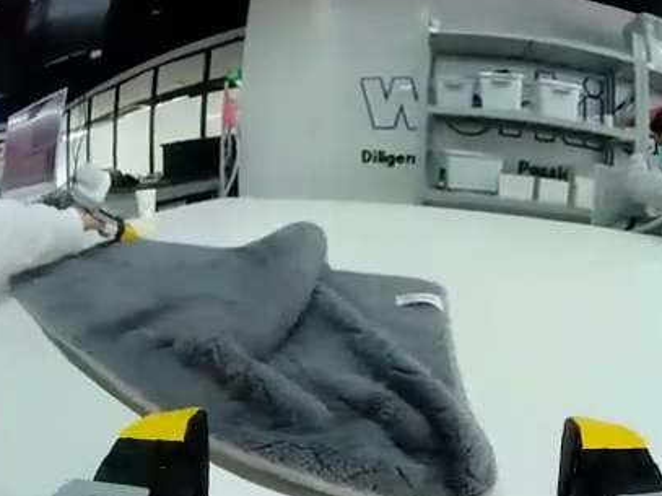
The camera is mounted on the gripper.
What depth does the camera see the small label at x=420, y=300 at?
352 millimetres
what depth is the surface at x=623, y=301 at
332 millimetres
How far is the surface at x=482, y=379 from me, looking through this camera?
222 millimetres
The surface at x=222, y=78 — depth?
3675 millimetres
How far is the surface at x=446, y=184 from where the picture was taken?
2296 millimetres
